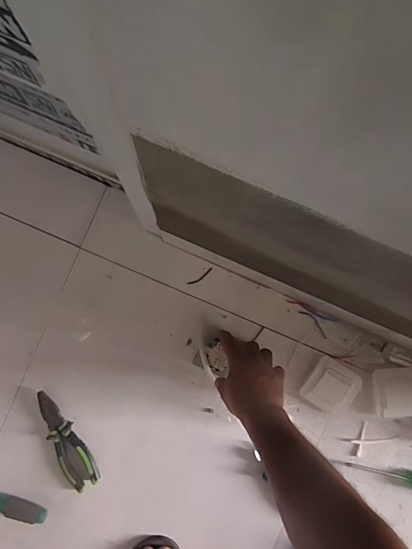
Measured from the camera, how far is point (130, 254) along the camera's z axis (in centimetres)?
66.0

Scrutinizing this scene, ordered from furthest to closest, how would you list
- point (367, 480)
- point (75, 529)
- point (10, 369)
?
1. point (10, 369)
2. point (367, 480)
3. point (75, 529)

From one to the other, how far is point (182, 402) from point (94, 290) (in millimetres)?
245

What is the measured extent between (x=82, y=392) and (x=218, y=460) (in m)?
0.26

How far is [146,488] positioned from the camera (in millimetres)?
629

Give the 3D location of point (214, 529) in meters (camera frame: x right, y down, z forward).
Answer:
(0.015, 0.436, 0.635)

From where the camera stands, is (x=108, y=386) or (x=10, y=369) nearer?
(x=108, y=386)

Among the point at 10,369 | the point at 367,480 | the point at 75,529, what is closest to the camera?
the point at 75,529

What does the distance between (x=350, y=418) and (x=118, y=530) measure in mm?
432

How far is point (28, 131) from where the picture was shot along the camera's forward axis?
23.01 inches

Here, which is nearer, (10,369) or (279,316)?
(279,316)

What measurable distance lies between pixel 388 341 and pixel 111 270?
48.9 centimetres

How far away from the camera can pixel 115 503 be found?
615mm

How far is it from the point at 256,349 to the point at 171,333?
15.3 cm

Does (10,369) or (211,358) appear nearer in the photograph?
(211,358)

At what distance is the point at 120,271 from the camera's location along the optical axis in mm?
660

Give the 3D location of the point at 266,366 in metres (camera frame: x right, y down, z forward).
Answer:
(0.086, 0.131, 0.548)

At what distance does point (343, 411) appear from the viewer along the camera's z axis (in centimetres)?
65.5

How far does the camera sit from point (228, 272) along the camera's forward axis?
67.5 cm

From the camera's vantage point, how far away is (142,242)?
2.169 feet

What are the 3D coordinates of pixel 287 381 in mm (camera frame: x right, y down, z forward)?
(140, 186, 668)

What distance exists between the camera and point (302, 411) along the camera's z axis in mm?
654

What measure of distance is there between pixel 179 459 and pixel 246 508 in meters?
0.14
